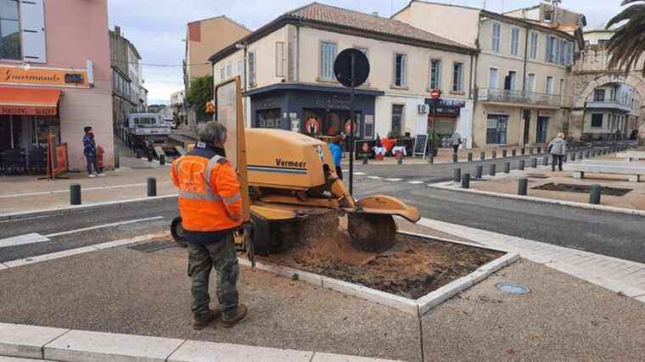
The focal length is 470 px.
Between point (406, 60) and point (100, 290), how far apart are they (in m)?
25.8

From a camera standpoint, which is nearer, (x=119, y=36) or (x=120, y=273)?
(x=120, y=273)

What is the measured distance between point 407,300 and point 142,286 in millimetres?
2525

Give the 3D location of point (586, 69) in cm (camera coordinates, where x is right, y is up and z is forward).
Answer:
(2221, 941, 3922)

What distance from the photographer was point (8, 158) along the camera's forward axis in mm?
14148

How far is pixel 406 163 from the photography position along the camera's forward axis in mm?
20578

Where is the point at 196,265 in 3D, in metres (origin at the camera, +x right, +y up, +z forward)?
(-0.98, -0.66, 3.65)

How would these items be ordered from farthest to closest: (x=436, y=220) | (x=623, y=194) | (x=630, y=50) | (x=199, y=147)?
(x=630, y=50) > (x=623, y=194) > (x=436, y=220) > (x=199, y=147)

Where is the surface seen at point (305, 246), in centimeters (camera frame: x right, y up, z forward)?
(-20, -76, 543)

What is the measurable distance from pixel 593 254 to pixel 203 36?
43516 millimetres

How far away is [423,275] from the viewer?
4.80 m

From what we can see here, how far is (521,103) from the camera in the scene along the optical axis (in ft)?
111

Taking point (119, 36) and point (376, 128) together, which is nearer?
point (376, 128)

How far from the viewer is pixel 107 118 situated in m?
15.7

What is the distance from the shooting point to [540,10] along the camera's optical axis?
43.6 meters

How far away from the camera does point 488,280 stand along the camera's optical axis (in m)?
4.77

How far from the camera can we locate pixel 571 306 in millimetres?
4113

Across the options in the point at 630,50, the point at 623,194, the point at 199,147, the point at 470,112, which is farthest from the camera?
the point at 470,112

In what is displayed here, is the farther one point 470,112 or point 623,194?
point 470,112

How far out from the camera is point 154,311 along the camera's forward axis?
3.94 meters

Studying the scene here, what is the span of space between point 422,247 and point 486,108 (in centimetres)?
2893

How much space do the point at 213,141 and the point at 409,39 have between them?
1018 inches

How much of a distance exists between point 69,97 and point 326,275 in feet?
44.6
